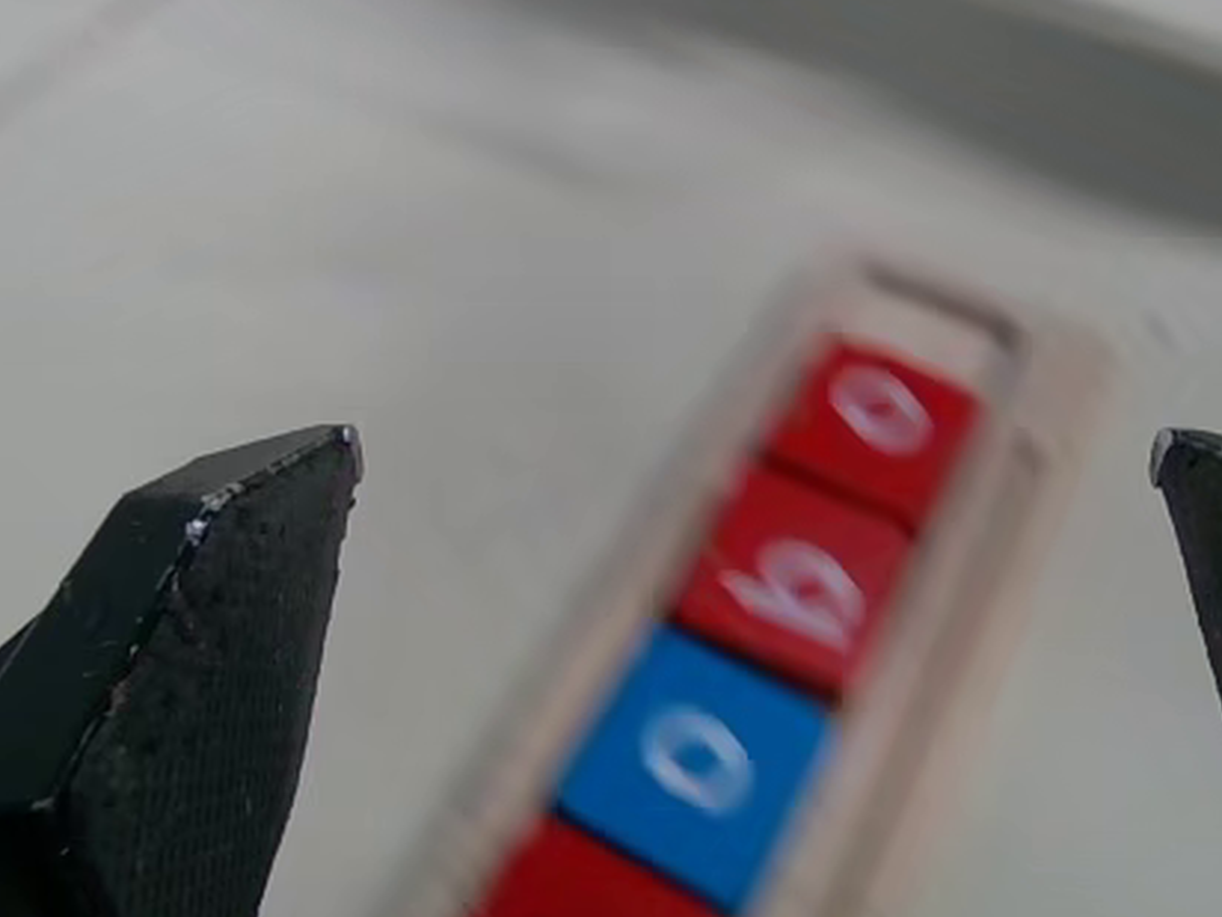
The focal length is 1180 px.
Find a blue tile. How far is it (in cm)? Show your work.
Location: (695, 767)
Endpoints: (643, 859), (755, 674)
Size in the image = √((755 - 643)² + (859 - 674)²) = 216 px
Physical size ≈ 3.2 cm
Depth = focal length × physical size / size in the image = 1180 × 3.2 / 216 = 17.5 cm
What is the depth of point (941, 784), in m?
0.173
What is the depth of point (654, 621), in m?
0.186
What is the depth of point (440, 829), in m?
0.163
